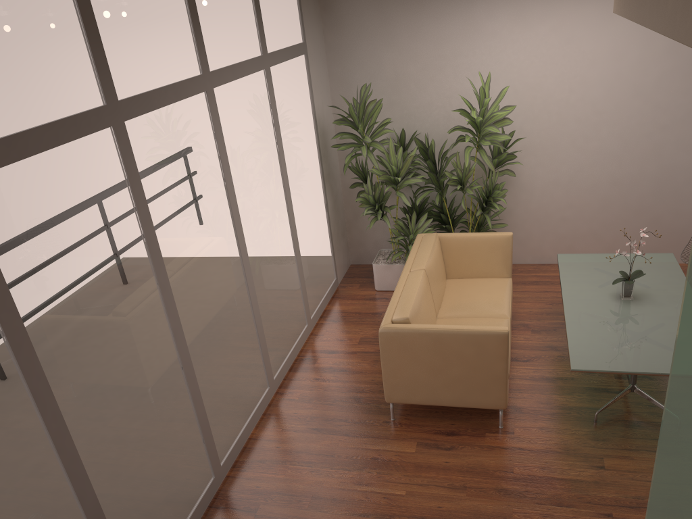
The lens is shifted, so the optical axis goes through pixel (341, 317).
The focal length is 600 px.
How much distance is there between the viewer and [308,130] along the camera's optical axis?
18.3ft

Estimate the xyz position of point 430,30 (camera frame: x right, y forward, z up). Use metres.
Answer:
(0.85, 5.68, 2.73)

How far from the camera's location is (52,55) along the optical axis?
8.25 feet

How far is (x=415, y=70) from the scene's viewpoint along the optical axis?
589 cm

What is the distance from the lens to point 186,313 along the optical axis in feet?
11.7

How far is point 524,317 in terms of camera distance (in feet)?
18.2

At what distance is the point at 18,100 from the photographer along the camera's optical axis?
2.35 meters

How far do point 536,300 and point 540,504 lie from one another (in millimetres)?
2665

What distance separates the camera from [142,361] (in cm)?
317

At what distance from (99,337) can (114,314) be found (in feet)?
0.51

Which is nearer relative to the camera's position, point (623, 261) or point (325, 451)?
point (325, 451)

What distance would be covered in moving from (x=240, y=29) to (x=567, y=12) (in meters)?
3.05

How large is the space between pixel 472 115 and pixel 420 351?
2.29m

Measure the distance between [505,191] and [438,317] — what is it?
5.29 feet

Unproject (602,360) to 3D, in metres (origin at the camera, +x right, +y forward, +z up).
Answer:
(1.68, 3.85, -0.28)

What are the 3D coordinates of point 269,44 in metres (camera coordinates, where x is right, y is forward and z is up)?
(-0.56, 4.68, 2.14)

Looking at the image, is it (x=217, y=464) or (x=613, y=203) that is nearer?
(x=217, y=464)

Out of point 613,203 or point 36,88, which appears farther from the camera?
point 613,203

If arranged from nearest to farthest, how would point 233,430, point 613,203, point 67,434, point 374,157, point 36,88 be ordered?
point 36,88
point 67,434
point 233,430
point 374,157
point 613,203

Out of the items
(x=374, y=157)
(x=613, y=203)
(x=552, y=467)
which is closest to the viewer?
(x=552, y=467)

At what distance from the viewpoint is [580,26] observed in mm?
5355

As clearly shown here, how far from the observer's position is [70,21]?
261 centimetres

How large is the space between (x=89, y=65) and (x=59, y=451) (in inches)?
68.7
